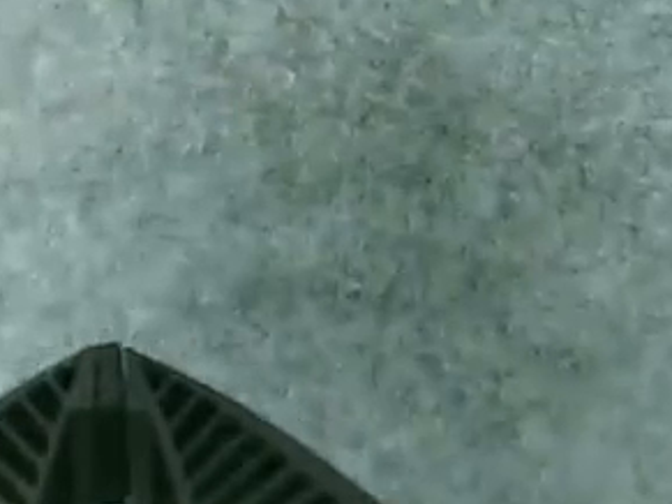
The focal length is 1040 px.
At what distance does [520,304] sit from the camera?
22.4 cm

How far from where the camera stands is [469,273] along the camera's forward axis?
0.732 ft

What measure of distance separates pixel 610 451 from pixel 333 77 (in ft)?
0.310

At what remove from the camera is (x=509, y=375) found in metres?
0.222

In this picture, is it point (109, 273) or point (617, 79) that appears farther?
point (617, 79)

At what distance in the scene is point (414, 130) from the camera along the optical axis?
224 mm

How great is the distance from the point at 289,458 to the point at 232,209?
0.369 feet

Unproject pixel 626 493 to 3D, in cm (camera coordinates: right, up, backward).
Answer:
(5.7, -4.8, -22.3)

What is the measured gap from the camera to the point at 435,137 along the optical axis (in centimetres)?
22.5

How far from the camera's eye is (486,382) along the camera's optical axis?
8.72 inches

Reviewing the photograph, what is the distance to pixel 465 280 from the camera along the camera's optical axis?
0.731ft

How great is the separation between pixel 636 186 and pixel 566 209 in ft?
0.051

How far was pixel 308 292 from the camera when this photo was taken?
21.8 cm

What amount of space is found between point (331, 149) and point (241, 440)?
11.7cm

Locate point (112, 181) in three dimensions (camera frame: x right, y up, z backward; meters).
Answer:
(-0.046, 0.015, -0.213)

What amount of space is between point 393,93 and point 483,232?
35 millimetres

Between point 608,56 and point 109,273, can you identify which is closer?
point 109,273

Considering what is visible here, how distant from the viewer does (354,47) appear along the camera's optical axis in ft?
0.735

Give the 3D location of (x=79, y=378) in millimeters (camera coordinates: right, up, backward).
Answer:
(-31, -15, -125)

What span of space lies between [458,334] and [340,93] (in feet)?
0.182
